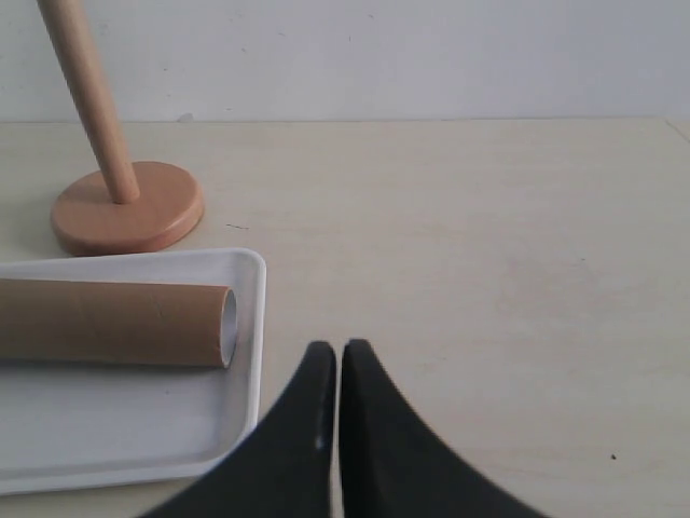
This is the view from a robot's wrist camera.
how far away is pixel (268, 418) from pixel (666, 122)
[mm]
696

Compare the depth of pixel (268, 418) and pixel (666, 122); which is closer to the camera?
pixel (268, 418)

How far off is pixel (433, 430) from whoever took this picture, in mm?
289

